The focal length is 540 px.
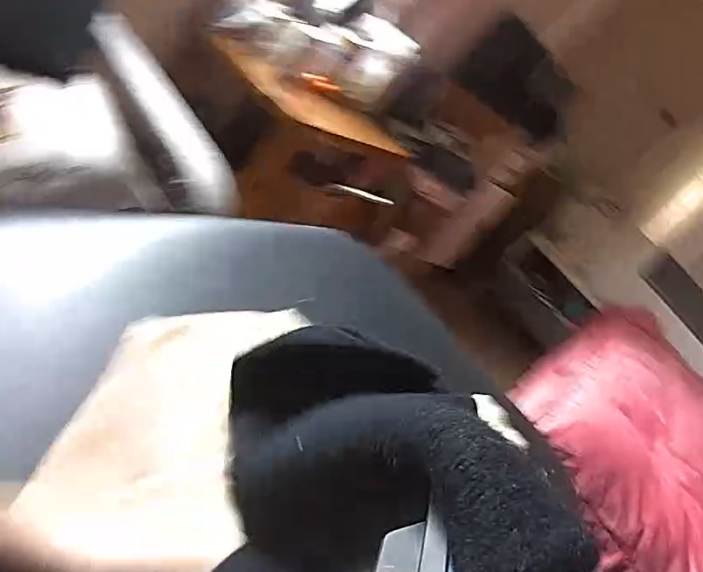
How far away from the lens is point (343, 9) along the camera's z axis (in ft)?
4.80

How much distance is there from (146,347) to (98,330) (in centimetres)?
4.4

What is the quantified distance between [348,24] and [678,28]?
7.595 feet

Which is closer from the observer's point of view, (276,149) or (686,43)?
(276,149)

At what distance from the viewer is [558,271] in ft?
9.59

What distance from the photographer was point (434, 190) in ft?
6.22

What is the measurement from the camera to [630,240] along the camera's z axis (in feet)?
9.31

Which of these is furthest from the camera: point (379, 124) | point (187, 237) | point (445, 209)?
point (445, 209)

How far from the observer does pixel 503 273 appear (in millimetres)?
2950

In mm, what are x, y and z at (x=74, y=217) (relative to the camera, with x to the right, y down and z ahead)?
(-266, -68, 464)

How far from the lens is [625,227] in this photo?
2851mm

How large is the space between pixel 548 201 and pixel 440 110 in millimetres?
1195

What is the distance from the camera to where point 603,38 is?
275.9cm

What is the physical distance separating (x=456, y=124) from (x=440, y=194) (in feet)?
1.37

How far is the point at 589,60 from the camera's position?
282.5 cm

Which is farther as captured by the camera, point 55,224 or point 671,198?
point 671,198

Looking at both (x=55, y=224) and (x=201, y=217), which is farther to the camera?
(x=201, y=217)

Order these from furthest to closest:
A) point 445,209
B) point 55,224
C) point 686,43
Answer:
point 686,43 > point 445,209 > point 55,224

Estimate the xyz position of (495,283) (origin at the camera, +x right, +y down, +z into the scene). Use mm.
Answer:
(803, -18, 2969)

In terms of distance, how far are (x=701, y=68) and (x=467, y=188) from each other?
1.87m

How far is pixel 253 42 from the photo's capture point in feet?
4.08

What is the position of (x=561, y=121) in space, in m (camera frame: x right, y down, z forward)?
(1.129, -0.945, 2.763)

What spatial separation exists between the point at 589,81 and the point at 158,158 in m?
2.88
